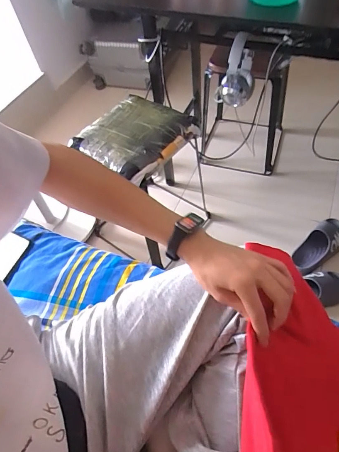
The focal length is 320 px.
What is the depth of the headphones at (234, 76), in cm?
95.3
